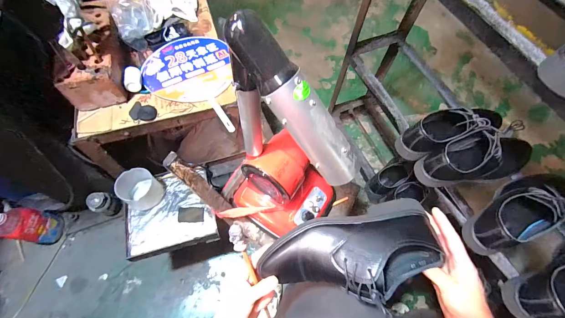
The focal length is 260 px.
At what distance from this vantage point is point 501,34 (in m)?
0.401

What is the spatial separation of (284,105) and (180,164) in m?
0.270

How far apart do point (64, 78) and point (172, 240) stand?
42.5 cm

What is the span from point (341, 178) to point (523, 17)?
2051 millimetres

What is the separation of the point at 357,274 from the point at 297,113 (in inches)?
8.89

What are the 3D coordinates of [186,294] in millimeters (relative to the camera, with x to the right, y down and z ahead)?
(-307, 434, 836)

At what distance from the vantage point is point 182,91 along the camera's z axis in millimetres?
611

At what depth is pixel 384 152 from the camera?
3.513 feet

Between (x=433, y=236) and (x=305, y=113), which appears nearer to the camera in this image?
(x=305, y=113)

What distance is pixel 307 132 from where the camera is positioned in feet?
1.105

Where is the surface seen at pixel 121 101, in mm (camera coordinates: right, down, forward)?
(-364, -129, 592)

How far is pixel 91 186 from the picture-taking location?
0.807 m

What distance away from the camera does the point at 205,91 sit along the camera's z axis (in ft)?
2.027

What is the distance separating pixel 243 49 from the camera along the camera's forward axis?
0.949ft

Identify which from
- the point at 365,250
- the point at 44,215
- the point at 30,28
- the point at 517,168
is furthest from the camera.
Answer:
the point at 44,215

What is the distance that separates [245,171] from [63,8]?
43.7cm

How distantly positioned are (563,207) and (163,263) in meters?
1.021

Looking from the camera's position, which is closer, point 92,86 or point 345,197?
point 92,86

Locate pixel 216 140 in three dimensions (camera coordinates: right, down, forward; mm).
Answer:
(-221, -62, 881)

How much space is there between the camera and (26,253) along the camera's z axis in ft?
2.740

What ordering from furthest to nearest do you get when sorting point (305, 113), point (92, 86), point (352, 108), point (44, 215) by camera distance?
point (352, 108) > point (44, 215) > point (92, 86) > point (305, 113)

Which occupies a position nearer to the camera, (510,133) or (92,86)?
(92,86)

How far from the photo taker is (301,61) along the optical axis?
1.317m
